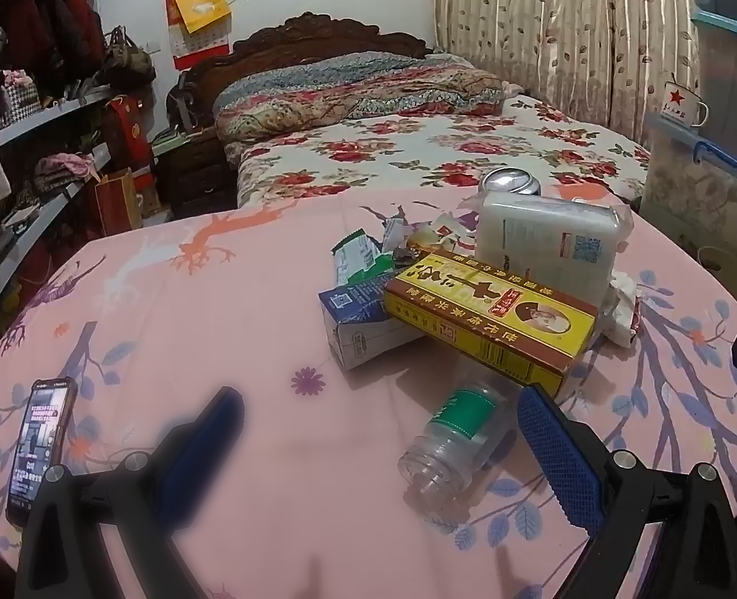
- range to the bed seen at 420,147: 961 mm
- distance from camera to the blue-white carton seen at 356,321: 227 mm
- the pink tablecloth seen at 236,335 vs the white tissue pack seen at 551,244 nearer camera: The white tissue pack
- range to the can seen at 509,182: 286 mm
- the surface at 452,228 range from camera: 406 mm
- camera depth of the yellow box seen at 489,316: 175 mm
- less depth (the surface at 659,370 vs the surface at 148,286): The surface at 659,370
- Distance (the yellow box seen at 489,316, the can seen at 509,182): 176 mm
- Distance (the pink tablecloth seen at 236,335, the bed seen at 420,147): 875 mm
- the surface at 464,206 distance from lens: 485 mm
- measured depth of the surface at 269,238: 439 mm
